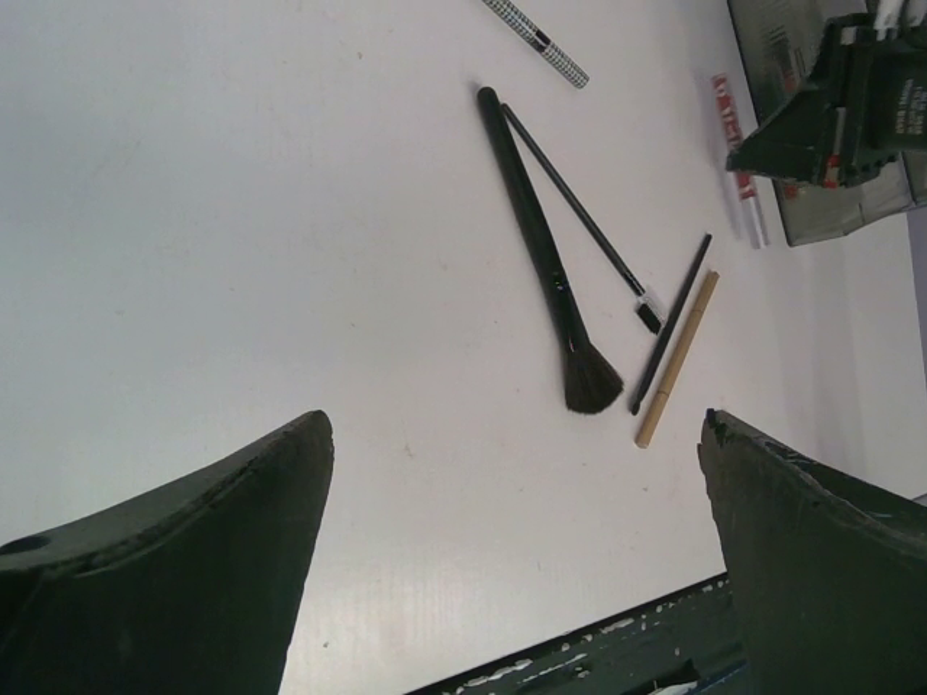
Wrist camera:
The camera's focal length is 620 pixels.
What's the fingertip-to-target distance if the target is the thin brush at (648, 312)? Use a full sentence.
The gap between the jaw tips and the thin brush at (648, 312) is about 0.279 m.
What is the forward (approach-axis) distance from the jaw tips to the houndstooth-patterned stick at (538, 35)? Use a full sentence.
Projected onto the approach axis, the distance from the fingertips to the houndstooth-patterned stick at (538, 35) comes to 0.297 m.
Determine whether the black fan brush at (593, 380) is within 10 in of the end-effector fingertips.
yes
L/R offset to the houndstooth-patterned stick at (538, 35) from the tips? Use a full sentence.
Taken left-right from the claw, the houndstooth-patterned stick at (538, 35) is located 0.012 m to the right.
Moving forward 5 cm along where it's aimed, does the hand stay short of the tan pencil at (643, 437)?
yes
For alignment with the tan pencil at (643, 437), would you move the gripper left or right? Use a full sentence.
Relative to the gripper, the tan pencil at (643, 437) is on the right.
